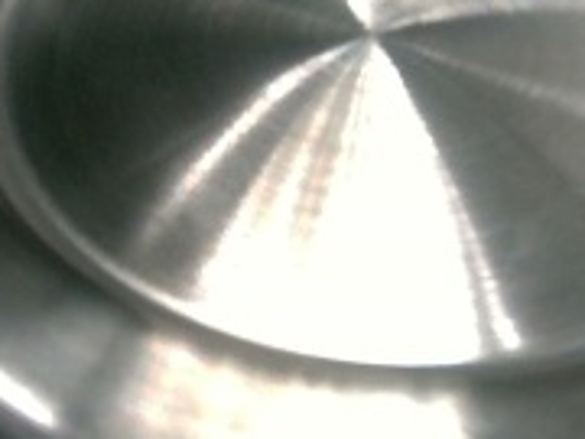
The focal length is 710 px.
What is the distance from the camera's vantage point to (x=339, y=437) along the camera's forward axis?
59mm

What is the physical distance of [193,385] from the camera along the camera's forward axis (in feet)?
0.201

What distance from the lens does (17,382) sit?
0.060 metres

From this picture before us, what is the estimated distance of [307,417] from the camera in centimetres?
6.0

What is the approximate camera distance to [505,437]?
6.1 centimetres

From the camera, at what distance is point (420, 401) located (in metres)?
0.062

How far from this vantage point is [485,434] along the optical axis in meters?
0.061

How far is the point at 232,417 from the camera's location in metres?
0.060

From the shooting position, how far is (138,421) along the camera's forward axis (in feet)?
0.193

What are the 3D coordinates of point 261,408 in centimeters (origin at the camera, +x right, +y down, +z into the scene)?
(-0.3, 1.6, 6.0)
